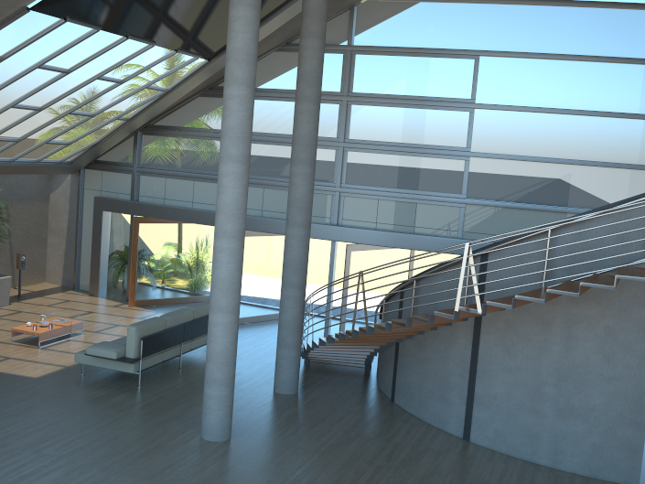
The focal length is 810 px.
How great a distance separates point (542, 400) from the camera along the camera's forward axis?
33.3 feet

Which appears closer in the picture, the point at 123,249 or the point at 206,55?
the point at 206,55

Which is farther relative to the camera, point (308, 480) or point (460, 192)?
point (460, 192)

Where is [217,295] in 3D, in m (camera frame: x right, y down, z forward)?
(-1.29, 0.65, 9.93)

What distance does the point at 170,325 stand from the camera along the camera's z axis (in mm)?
12866

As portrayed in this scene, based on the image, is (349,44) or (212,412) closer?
(212,412)

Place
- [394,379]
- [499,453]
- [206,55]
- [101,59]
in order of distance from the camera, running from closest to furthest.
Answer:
[499,453] < [394,379] < [101,59] < [206,55]

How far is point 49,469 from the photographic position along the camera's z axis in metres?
8.88

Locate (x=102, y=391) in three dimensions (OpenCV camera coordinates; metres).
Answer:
(-3.17, 2.16, 11.74)

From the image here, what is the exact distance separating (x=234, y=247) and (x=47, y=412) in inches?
136

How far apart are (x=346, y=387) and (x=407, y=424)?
1.79m

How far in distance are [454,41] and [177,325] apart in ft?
23.8

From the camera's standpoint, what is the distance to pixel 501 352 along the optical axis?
10459 millimetres

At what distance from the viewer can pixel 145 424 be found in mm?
10530

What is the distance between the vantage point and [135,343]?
12.0 metres

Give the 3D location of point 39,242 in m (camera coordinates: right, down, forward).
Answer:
(-6.76, 0.02, 19.37)

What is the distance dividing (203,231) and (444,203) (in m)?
6.06

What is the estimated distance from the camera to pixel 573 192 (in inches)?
583

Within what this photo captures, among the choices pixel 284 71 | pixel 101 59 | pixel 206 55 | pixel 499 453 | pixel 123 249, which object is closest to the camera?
pixel 499 453

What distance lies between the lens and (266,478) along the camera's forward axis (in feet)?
29.9

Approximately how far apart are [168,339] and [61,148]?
616 centimetres

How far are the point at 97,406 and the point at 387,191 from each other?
706 centimetres

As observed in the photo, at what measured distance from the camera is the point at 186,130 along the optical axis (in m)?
17.3
